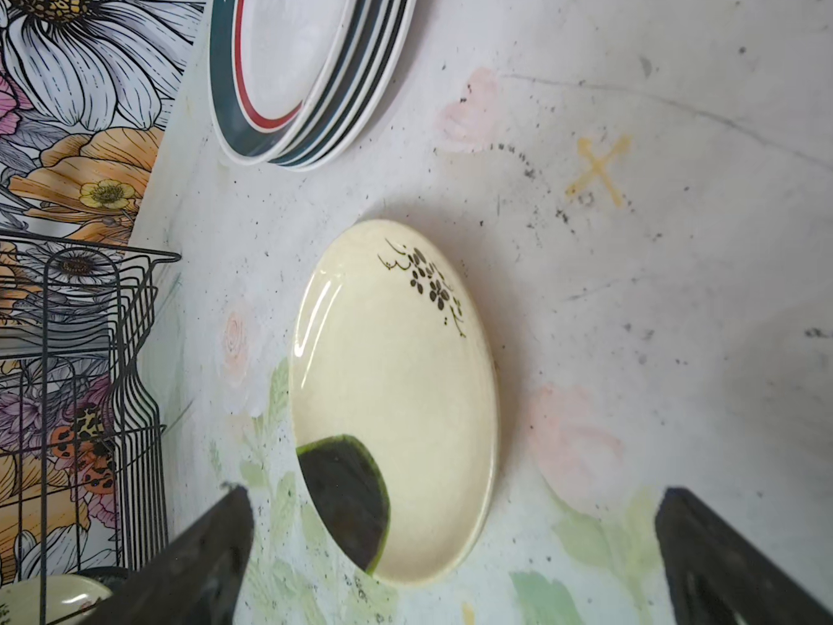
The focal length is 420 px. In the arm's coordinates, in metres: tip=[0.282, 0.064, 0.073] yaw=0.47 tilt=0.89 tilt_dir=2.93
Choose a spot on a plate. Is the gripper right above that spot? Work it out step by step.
Plate: pixel (391, 360)
Going straight down, the gripper lands at: (581, 441)
Gap right in the image ≈ -0.100 m
Gap up in the image ≈ 0.016 m
Image right, in the arm's axes = (cos(yaw), sin(yaw)) = (cos(0.47), sin(0.47)) = (0.892, 0.453)
Image up, in the arm's axes = (-sin(yaw), cos(yaw)) = (-0.453, 0.892)
Move = gap right × image right + gap up × image up = -0.100 × (0.892, 0.453) + 0.016 × (-0.453, 0.892) = (-0.096, -0.031) m
New position = tip + move = (0.282, 0.064) + (-0.096, -0.031) = (0.186, 0.033) m
Distance to move = √((-0.096)² + (-0.031)²) = 0.101 m
Lined up (within 0.02 m)? 0.101 ≥ 0.02, so no
